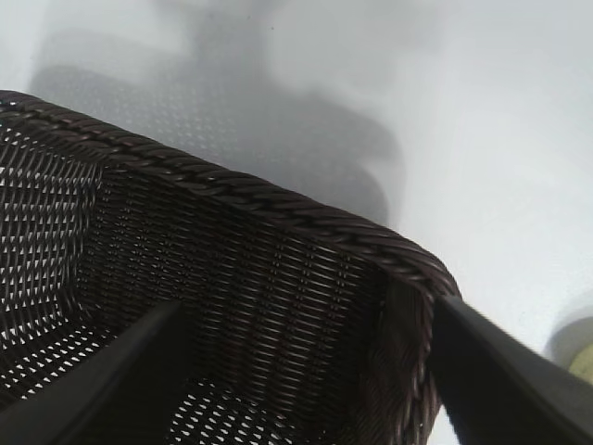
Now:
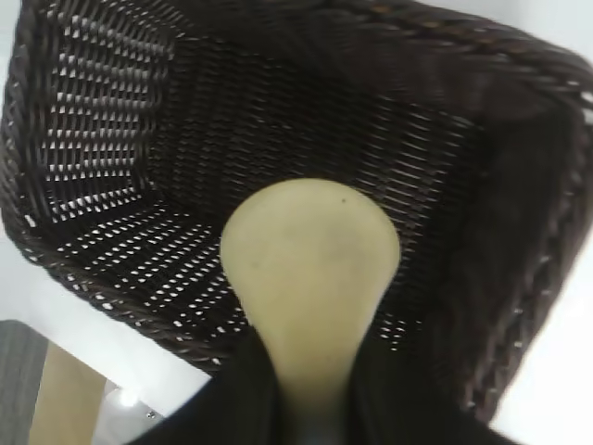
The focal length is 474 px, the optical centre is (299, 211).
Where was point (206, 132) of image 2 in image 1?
[132, 257]
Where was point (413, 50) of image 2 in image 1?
[299, 231]
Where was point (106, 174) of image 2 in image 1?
[32, 303]
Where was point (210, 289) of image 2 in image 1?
hidden
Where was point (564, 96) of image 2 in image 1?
[415, 284]
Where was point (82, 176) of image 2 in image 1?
[7, 309]
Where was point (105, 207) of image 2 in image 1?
[30, 337]
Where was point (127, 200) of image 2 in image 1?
[54, 326]
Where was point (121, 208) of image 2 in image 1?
[47, 336]
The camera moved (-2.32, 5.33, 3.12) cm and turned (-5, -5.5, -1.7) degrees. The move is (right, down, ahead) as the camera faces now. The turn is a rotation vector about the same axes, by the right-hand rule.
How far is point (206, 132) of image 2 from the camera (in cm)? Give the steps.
In image 1: (132, 257)
Lens distortion: small
Corrected for the turn = (132, 257) rotated by (5, 5.5, 1.7) degrees = (182, 211)
Shift in y = 211 − 132 = 79 px
Pixels from centre = 211 − 211 = 0 px
Depth = (focal length × move down − pixels from centre × move ahead) / shift = (474 × 5.33 − 0 × 3.12) / 79 = (2526.42 − 0) / 79 = 2526.42 / 79 = 32.0 cm
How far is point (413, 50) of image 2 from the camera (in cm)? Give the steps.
In image 1: (299, 231)
Lens distortion: small
Corrected for the turn = (299, 231) rotated by (5, 5.5, 1.7) degrees = (345, 190)
Shift in y = 190 − 50 = 140 px
Pixels from centre = 190 − 211 = -21 px
Depth = (focal length × move down − pixels from centre × move ahead) / shift = (474 × 5.33 − (-21) × 3.12) / 140 = (2526.42 − (-65.52)) / 140 = 2591.94 / 140 = 18.5 cm
